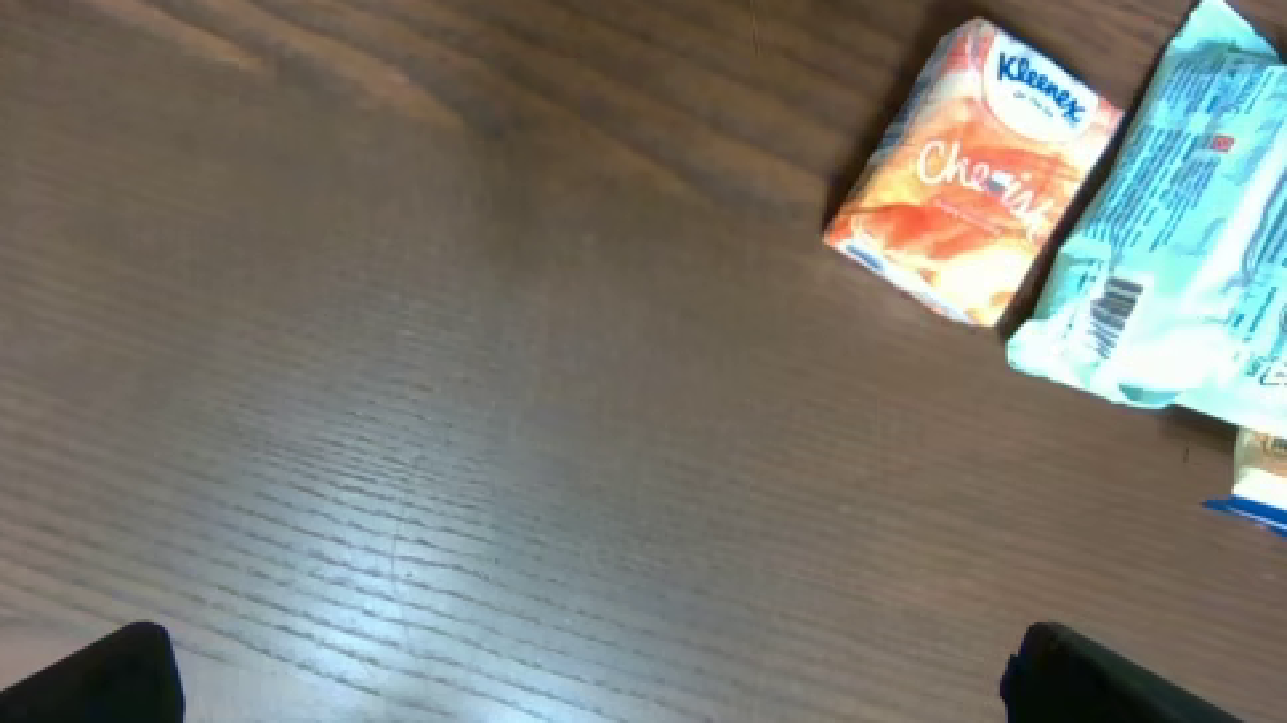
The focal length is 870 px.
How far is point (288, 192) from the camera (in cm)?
26.1
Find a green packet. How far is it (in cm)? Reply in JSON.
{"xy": [1192, 261], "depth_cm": 24.0}
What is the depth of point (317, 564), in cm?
27.3
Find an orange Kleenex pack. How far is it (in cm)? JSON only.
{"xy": [1001, 128], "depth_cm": 23.9}
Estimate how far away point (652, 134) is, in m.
0.265
